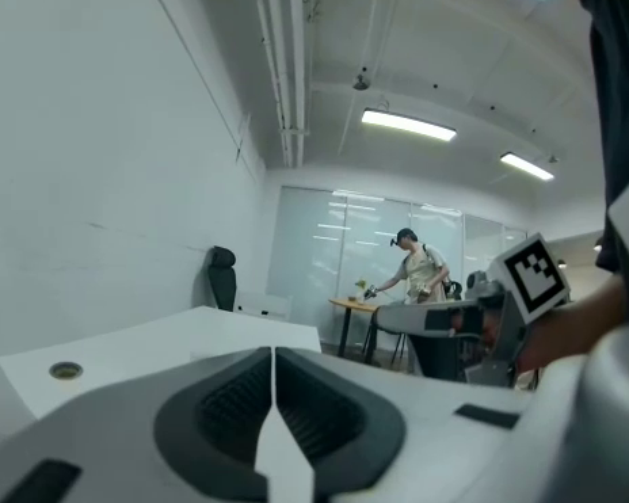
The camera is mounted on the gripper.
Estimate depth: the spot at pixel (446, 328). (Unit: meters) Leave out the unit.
0.157

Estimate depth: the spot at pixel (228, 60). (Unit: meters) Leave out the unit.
1.203

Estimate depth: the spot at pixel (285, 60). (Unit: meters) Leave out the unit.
1.337

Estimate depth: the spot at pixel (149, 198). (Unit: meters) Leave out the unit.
0.749

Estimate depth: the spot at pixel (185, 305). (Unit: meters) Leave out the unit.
1.188

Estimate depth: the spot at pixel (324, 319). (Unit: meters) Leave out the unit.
3.070

